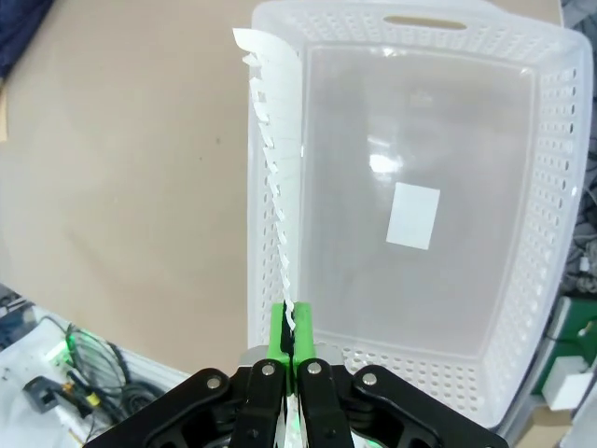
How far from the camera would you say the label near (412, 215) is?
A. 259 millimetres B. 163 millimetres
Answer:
A. 259 millimetres
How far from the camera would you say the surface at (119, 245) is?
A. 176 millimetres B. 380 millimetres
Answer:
B. 380 millimetres
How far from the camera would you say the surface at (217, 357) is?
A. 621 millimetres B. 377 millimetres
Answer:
B. 377 millimetres
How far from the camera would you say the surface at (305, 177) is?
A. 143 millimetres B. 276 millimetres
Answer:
B. 276 millimetres
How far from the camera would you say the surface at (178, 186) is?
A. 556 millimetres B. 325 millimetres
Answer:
B. 325 millimetres
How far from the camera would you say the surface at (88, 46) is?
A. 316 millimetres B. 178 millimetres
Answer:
A. 316 millimetres
